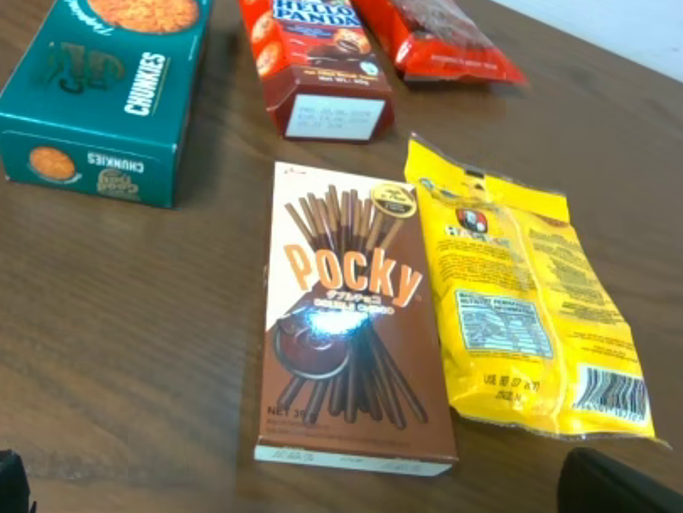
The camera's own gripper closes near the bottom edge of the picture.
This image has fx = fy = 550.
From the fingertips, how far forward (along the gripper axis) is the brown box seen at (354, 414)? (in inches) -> Roughly 3.9 inches
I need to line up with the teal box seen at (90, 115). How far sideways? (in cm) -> Left: 8.7 centimeters
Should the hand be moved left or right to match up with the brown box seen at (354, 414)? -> Right
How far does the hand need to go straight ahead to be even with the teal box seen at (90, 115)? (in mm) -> Roughly 177 millimeters
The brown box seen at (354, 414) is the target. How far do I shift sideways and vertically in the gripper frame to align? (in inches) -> Right: 1.0 inches, down: 2.2 inches
